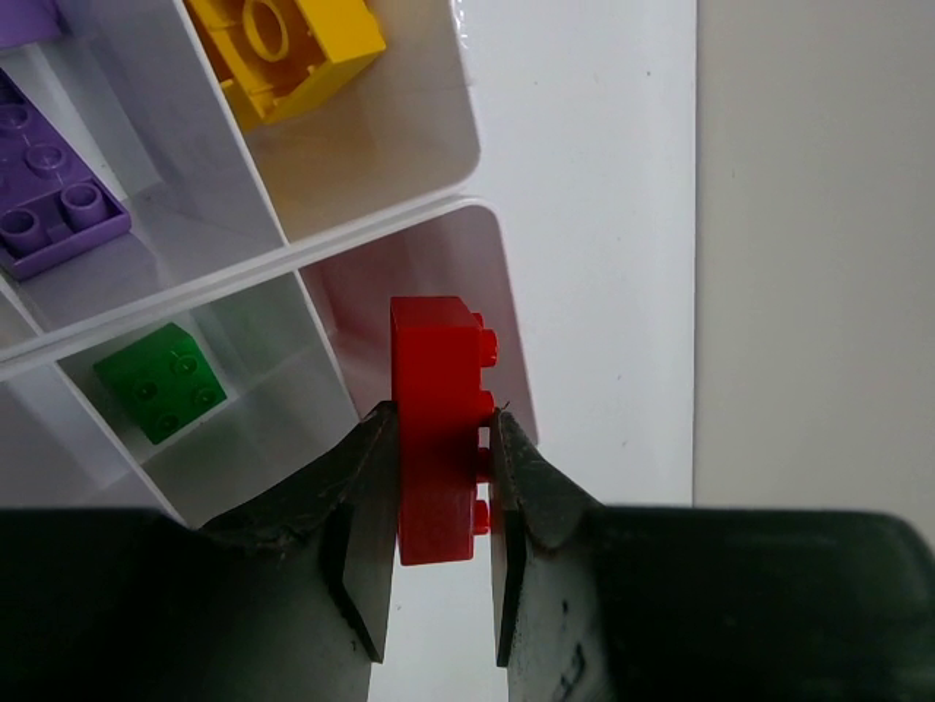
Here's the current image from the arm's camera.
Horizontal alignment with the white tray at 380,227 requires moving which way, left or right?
left

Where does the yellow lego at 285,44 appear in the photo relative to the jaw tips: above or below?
Above.

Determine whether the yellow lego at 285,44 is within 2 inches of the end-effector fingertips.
No

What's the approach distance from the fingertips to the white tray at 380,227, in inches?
1.0 inches.

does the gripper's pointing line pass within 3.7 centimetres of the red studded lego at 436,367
Yes

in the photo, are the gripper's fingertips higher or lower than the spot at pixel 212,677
Higher.

